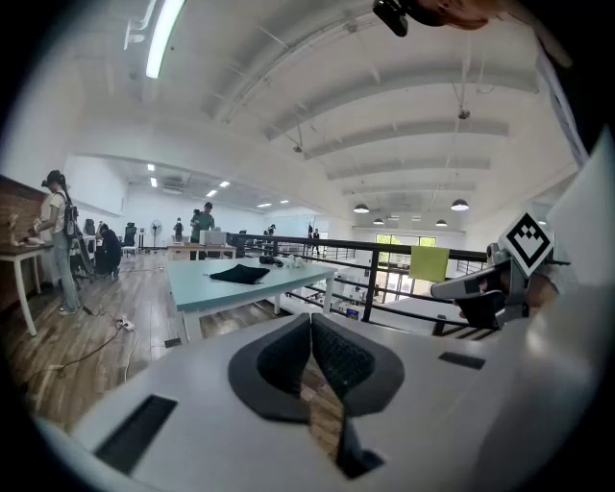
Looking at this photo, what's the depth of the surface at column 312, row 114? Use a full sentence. The distance between the lens and the surface at column 312, row 114 is 2333 millimeters.
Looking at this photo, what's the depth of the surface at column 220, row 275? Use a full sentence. The distance between the lens and the surface at column 220, row 275 is 692 millimeters.
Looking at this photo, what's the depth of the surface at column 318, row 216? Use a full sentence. The distance between the lens and the surface at column 318, row 216 is 5828 millimeters.
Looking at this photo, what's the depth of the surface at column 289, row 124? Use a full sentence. The distance between the lens and the surface at column 289, row 124 is 2671 millimeters.
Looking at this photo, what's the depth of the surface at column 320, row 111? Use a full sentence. The distance between the lens and the surface at column 320, row 111 is 2236 millimeters.
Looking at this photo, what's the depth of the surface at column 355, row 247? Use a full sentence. The distance between the lens and the surface at column 355, row 247 is 1339 millimeters.
